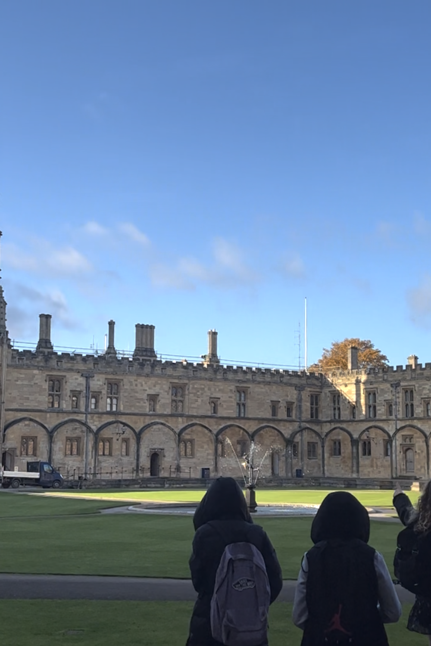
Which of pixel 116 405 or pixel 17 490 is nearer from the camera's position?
pixel 17 490

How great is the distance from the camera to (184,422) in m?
53.5

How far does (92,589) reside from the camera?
10.7 meters

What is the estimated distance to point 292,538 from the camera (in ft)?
53.9

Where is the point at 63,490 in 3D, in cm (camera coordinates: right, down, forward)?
(-704, 778, 3766)

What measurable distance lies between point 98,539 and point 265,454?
133ft

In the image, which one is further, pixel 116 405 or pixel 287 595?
pixel 116 405

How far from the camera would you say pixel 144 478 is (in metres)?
45.5

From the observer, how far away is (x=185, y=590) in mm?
10695

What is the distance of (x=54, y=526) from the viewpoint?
19.3 metres

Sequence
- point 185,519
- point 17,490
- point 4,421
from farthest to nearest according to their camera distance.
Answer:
1. point 4,421
2. point 17,490
3. point 185,519

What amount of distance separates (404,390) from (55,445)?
2311cm

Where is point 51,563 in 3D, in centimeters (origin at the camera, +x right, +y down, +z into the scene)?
(-262, 386, 1301)

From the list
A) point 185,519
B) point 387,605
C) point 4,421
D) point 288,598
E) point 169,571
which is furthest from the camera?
point 4,421

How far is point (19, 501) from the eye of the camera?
28.4 meters

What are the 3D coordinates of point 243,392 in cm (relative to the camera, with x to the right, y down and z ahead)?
(193, 481, 5656)

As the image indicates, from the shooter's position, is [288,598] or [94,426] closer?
[288,598]

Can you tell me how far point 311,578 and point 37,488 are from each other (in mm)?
35953

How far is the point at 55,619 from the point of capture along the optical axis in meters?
8.84

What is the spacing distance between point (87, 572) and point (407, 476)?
43.3 metres

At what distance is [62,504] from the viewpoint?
2672cm

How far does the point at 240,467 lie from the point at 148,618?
46.5 metres

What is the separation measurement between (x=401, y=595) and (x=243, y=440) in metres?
45.3
